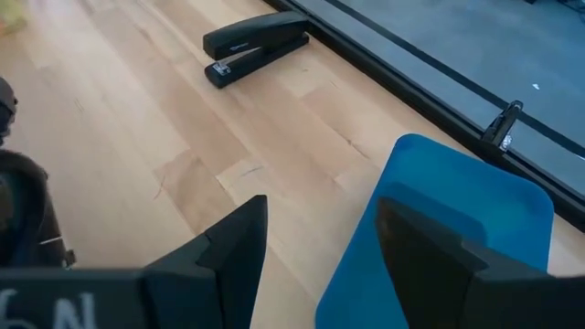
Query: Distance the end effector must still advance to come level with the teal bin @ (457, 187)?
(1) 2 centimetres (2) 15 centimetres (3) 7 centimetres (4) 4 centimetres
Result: (2) 15 centimetres
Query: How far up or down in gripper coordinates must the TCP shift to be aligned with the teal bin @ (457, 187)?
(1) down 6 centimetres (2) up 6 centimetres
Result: (1) down 6 centimetres
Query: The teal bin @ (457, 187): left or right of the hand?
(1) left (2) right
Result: (2) right
